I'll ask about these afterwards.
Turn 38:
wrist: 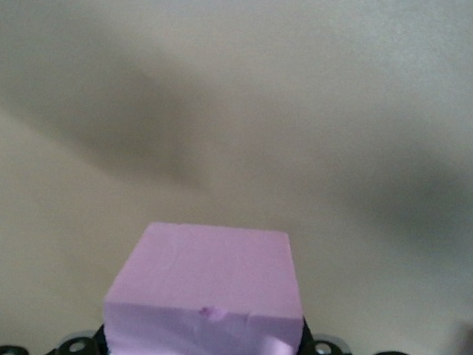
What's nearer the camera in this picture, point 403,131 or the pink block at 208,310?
the pink block at 208,310
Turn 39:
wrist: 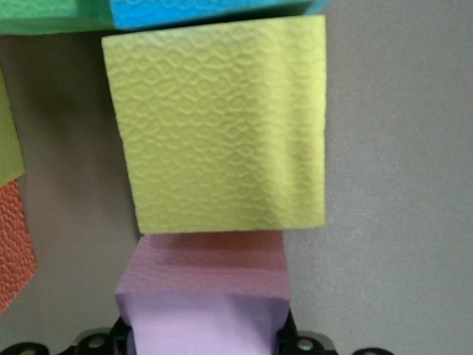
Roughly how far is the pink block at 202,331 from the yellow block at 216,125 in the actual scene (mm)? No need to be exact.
71 mm
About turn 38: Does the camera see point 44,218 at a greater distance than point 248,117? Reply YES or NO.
YES
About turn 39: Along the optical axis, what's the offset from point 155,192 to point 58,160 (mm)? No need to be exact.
64 mm
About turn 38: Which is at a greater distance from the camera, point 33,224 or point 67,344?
point 33,224
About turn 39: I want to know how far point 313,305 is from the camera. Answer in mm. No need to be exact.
191 mm
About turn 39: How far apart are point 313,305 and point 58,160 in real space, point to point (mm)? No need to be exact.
149 mm
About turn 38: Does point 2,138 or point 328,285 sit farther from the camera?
point 328,285
